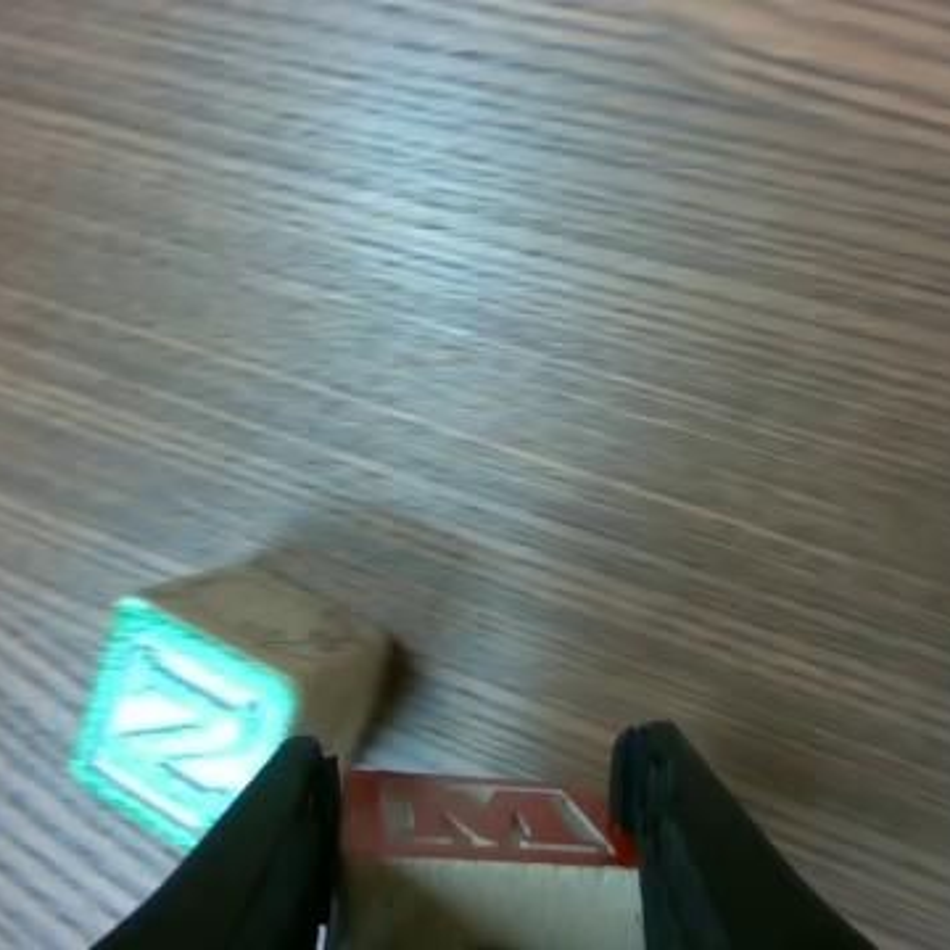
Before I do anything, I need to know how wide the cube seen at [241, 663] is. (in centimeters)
Around 3.9 cm
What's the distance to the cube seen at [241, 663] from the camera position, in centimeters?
Around 11.1 cm
